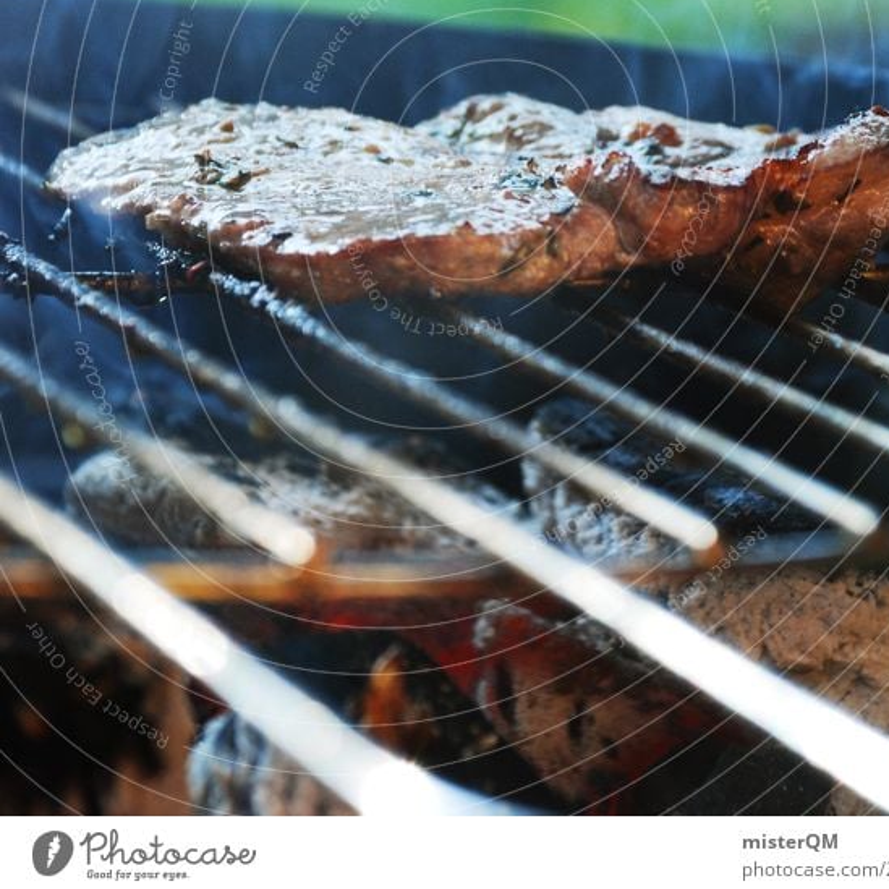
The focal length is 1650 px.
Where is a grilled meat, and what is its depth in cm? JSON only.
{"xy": [509, 191], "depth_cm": 29.2}
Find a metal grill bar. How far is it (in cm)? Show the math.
Pixel: (684, 431)
Opposite edges: (447, 311), (875, 525)
Size in the image = sqrt((875 - 447)^2 + (525 - 311)^2) = 479 px
Real size: about 8.3 cm
Depth = focal length * real size / size in the image = 1650 * 8.3 / 479 = 28.6 cm
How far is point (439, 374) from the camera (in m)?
0.280
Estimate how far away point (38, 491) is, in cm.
27.1
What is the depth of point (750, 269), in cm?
29.7
